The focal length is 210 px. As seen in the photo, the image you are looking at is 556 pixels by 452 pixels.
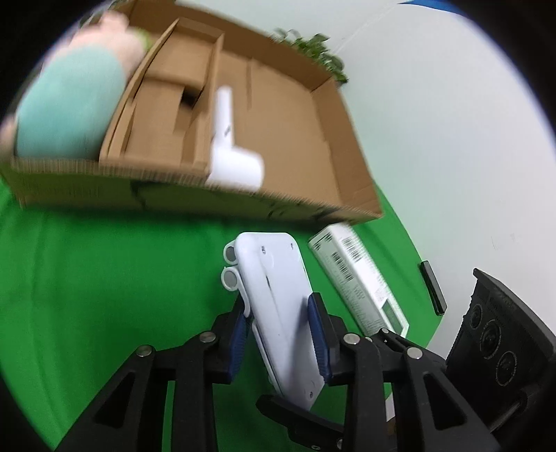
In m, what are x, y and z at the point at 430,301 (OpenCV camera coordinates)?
(0.413, 0.167, 0.461)

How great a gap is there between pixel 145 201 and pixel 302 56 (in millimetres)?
416

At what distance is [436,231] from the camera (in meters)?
0.55

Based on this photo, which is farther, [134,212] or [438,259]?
[438,259]

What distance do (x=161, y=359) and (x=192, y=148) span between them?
140 mm

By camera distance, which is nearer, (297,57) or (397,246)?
(297,57)

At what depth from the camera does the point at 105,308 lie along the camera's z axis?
107mm

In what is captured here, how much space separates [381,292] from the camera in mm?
246

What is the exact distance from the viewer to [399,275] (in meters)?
0.39

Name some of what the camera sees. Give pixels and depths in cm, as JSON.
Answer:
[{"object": "small dark bar", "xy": [433, 287], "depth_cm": 47.2}]

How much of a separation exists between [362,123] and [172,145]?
88.4 cm

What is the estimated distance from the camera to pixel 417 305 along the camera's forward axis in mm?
390

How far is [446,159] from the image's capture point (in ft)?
1.68

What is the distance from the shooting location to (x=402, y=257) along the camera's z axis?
1.522ft

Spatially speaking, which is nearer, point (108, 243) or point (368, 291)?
point (108, 243)

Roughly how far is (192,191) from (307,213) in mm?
125

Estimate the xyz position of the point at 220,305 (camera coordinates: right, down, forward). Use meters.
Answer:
(-0.049, 0.054, 0.164)

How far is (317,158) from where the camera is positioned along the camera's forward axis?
0.35 m
